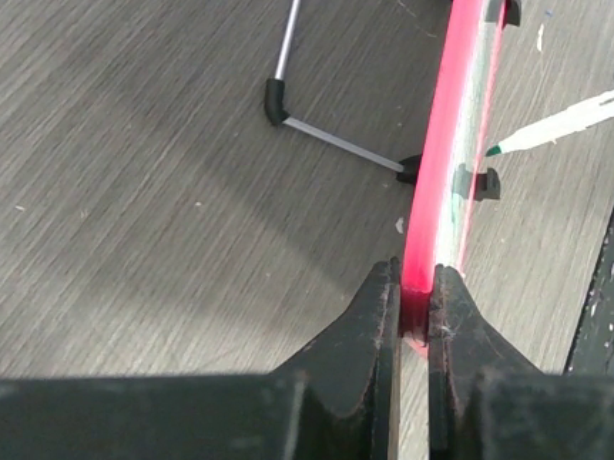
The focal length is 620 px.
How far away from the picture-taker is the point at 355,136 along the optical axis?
38.4 centimetres

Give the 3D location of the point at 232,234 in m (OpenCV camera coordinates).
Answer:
(-0.037, 0.002, 0.338)

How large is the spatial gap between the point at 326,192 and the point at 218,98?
8.1 cm

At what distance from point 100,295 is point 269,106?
5.22 inches

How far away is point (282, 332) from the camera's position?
0.346m

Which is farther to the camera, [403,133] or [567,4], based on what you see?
[567,4]

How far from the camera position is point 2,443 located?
3.7 centimetres

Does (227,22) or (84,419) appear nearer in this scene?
(84,419)

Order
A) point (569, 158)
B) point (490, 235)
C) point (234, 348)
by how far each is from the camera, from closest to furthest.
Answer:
point (234, 348), point (490, 235), point (569, 158)

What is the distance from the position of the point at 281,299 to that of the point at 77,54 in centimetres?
15.7

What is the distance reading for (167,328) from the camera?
317mm

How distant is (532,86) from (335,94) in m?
0.196

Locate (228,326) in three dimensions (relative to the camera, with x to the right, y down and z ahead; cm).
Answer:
(-3.8, 4.9, 33.2)

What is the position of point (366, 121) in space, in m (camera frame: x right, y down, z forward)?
(0.039, -0.069, 0.390)

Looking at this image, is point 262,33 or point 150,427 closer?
point 150,427

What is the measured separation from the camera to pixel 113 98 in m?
0.315

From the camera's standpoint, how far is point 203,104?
0.337 metres

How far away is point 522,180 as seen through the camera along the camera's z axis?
460 mm

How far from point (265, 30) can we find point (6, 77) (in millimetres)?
135

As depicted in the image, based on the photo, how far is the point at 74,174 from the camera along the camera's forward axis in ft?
0.997

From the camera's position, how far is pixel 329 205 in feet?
1.213

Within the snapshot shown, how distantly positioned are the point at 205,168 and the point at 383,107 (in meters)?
0.129

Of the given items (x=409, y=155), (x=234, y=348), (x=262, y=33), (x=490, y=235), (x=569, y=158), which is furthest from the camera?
(x=569, y=158)
